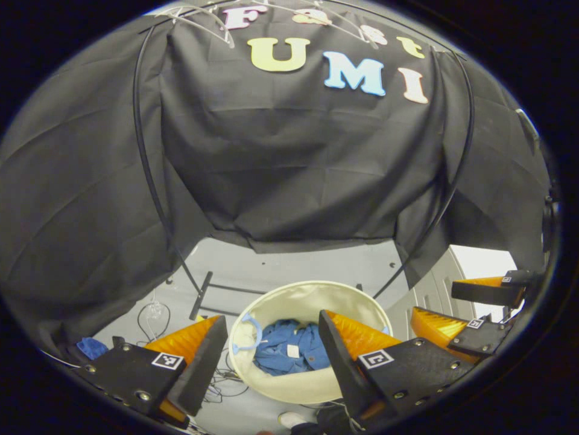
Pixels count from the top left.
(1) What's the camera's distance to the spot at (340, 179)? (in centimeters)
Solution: 99.5
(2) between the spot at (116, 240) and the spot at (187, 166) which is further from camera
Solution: spot at (187, 166)
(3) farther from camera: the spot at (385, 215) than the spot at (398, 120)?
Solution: Yes.
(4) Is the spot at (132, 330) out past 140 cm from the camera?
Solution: No.
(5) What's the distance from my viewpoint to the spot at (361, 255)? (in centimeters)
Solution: 117.8
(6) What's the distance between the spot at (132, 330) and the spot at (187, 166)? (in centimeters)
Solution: 115.4
